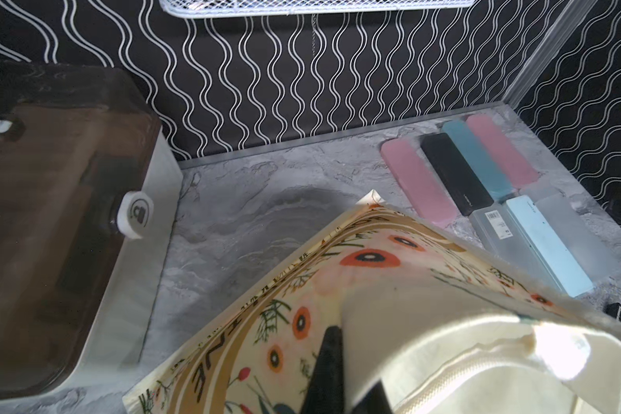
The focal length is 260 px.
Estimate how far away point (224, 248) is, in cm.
44.6
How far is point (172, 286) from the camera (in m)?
0.41
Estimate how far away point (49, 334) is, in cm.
22.4
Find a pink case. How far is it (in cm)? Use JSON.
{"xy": [505, 155], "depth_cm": 64.4}
